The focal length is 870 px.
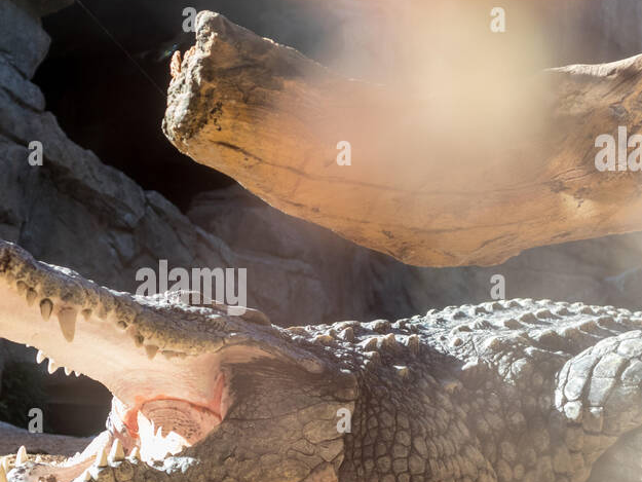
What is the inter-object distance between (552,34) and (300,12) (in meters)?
3.37

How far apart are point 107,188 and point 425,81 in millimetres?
5581

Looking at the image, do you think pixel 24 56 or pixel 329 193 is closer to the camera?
pixel 329 193

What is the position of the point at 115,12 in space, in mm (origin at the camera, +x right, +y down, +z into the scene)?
(-2632, -2899, 11223)

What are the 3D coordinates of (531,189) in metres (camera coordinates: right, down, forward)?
(0.83, -0.20, 3.71)

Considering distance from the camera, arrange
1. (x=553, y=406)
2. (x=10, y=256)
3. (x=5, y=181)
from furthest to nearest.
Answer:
(x=5, y=181) → (x=553, y=406) → (x=10, y=256)

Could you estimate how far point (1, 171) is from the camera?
742cm

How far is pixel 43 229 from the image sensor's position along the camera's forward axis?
8.04 metres

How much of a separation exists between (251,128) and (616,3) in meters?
10.3

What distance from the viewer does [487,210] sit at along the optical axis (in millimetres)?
3790

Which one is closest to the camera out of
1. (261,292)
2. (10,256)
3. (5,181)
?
(10,256)

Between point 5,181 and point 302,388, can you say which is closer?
point 302,388

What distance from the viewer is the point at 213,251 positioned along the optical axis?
996cm

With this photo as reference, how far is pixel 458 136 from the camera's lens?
11.7 feet

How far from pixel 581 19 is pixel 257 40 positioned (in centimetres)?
1004

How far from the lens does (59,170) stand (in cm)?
818

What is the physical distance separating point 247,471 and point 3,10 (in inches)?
248

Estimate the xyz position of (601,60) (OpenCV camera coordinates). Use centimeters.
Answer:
(351, -226, 1214)

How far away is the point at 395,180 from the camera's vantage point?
3644 millimetres

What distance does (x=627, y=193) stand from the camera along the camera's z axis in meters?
3.65

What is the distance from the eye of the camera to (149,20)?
11.3m

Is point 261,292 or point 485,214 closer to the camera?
point 485,214

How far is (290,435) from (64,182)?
226 inches
